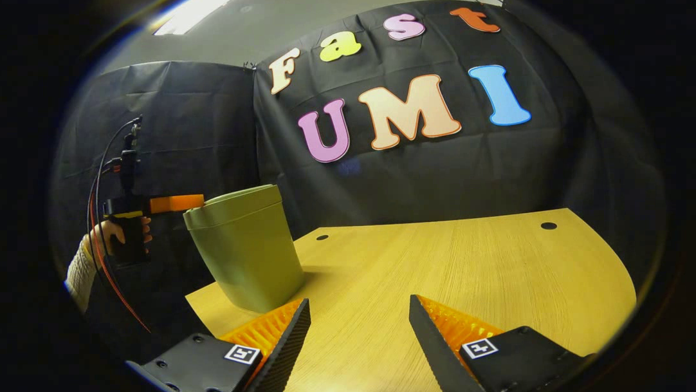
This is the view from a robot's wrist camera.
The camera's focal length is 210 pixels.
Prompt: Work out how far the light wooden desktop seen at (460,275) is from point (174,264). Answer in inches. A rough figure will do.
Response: 41 in

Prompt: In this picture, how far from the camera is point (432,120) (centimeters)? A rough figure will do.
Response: 68 cm

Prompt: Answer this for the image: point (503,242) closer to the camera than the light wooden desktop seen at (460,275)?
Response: no

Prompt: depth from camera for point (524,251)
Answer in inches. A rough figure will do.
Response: 13 in

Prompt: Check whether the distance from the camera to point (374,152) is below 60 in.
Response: yes

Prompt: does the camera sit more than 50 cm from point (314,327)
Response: no

